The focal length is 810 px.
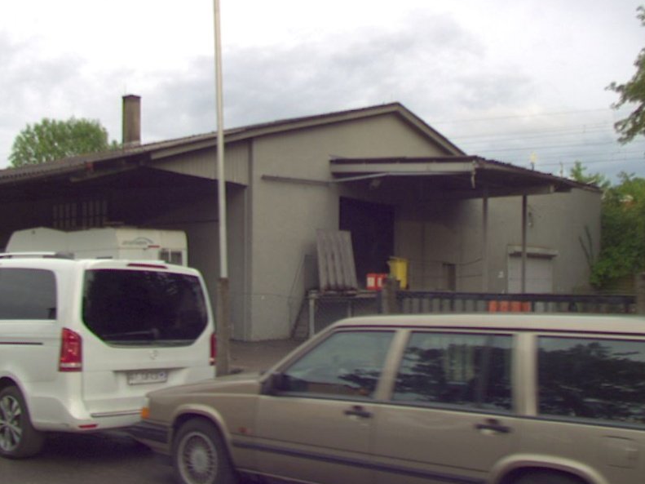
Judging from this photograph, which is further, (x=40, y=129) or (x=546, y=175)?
(x=40, y=129)

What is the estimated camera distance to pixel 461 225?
28.2m

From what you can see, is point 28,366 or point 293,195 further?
point 293,195

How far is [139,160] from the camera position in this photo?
17.7 meters

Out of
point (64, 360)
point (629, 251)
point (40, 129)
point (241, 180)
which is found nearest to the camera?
point (64, 360)

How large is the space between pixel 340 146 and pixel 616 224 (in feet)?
64.5

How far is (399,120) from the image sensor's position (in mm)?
25340

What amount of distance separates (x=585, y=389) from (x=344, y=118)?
18983 mm

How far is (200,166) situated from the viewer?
19153mm

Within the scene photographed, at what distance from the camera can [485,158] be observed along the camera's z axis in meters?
20.3

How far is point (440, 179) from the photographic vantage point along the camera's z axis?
82.5ft

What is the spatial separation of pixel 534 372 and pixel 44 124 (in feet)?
170

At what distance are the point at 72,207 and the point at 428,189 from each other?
37.3 feet

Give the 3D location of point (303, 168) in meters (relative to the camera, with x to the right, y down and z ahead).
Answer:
(-0.51, -1.90, 21.82)

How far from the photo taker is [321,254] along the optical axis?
69.6 ft

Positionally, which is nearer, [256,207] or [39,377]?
[39,377]

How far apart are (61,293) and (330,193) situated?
52.2 feet

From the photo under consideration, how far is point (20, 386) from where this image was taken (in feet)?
23.7

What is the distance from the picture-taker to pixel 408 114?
25.2 meters

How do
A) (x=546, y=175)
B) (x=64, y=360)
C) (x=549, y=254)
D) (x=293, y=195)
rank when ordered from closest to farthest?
(x=64, y=360) → (x=293, y=195) → (x=546, y=175) → (x=549, y=254)

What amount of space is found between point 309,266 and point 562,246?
16.4 metres

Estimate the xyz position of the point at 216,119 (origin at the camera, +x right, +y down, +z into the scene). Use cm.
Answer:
(-155, -172, 1187)

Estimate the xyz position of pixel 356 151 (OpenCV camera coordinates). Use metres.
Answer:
(0.99, -2.54, 23.68)
